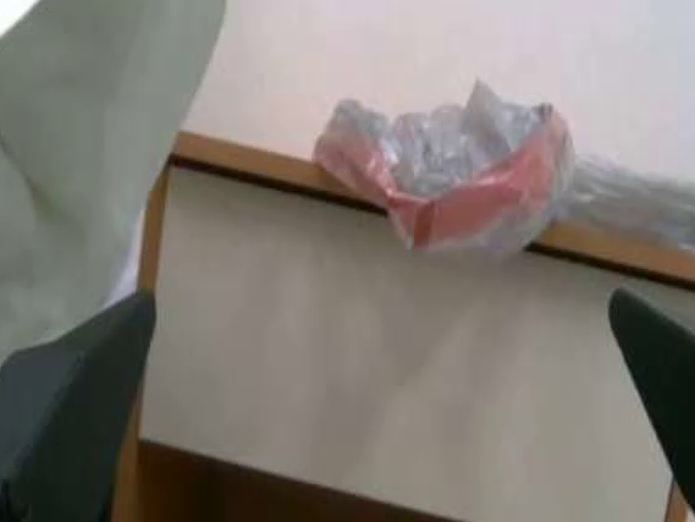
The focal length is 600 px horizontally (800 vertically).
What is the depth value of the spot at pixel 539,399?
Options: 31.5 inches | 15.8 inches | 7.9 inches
15.8 inches
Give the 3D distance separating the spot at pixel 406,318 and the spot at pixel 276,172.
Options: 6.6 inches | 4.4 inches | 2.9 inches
4.4 inches
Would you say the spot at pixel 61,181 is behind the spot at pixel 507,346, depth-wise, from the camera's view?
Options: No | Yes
No
